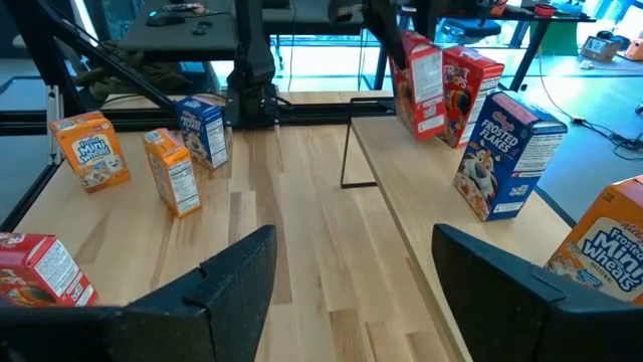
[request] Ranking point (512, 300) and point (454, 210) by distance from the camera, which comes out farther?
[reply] point (454, 210)
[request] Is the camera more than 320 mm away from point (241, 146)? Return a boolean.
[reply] True
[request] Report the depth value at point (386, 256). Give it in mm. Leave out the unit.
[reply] 504
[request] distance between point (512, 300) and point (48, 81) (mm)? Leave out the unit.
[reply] 825
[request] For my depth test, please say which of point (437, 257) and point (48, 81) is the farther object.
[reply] point (48, 81)
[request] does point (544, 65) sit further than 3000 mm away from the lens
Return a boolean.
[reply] True
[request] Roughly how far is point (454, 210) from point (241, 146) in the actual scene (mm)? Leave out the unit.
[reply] 478
